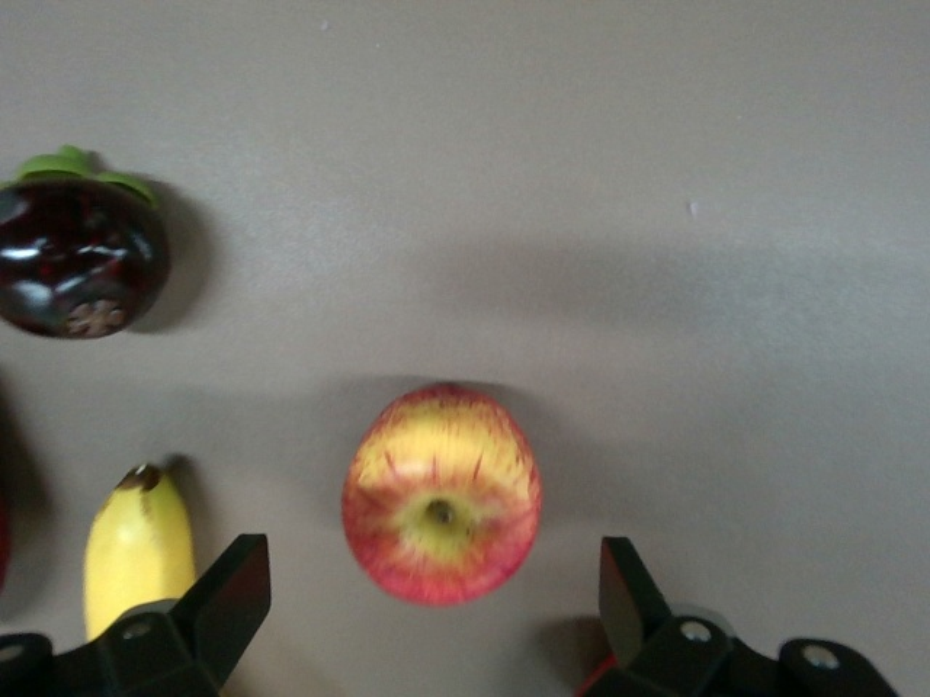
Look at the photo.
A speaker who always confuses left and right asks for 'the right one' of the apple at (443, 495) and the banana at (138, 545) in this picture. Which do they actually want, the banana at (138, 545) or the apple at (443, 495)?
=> the banana
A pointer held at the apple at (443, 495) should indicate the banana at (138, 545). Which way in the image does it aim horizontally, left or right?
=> left
